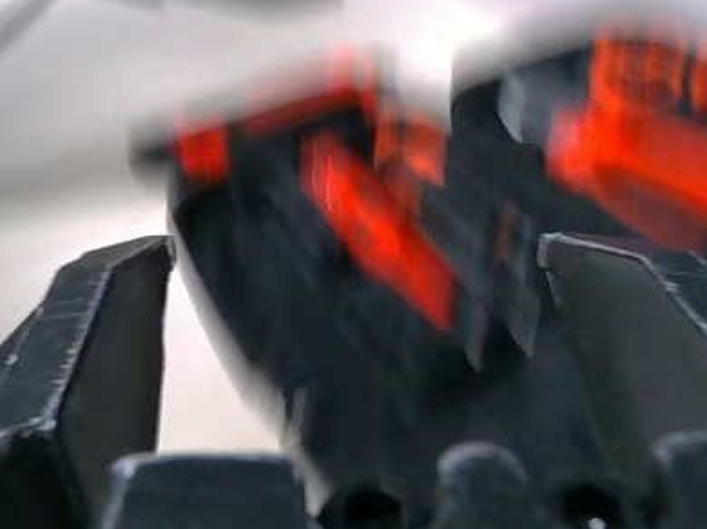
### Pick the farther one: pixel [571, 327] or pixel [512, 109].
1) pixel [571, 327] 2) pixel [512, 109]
2

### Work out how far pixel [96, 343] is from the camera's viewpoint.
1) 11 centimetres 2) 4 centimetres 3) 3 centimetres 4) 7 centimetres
4

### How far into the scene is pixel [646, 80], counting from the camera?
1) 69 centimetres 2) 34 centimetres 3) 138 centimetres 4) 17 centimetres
2

